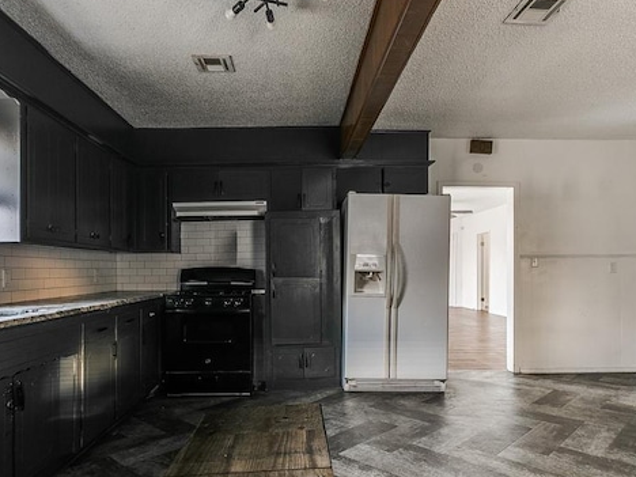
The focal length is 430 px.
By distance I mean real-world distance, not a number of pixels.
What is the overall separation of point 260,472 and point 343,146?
11.6ft

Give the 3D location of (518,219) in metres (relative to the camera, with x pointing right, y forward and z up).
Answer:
(2.35, 5.03, 0.21)

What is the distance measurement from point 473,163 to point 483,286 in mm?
7077

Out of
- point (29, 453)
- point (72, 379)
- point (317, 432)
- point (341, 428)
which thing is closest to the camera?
point (317, 432)

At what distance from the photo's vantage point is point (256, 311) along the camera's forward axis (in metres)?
4.40

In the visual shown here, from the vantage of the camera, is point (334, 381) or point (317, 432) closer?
point (317, 432)

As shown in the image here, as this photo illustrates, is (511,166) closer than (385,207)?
No

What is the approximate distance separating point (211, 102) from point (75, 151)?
3.94 feet

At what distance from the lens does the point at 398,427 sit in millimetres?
3194

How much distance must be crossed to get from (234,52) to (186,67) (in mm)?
454

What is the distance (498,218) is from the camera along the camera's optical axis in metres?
10.5

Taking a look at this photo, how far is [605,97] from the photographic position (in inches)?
150

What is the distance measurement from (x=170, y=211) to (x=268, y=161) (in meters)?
1.16

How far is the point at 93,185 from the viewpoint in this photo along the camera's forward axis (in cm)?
364

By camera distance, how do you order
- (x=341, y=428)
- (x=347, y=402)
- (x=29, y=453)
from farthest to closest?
(x=347, y=402) > (x=341, y=428) > (x=29, y=453)

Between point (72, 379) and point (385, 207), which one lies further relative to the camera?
point (385, 207)

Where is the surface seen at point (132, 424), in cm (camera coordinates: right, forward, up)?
(-144, 324, -145)

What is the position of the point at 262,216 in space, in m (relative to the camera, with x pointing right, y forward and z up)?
(-0.57, 4.43, 0.22)

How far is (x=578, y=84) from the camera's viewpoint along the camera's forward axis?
11.7ft

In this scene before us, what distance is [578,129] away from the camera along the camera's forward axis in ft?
15.5

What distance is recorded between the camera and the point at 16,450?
2057 millimetres

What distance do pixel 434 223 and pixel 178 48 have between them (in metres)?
2.63

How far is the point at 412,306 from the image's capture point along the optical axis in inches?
161
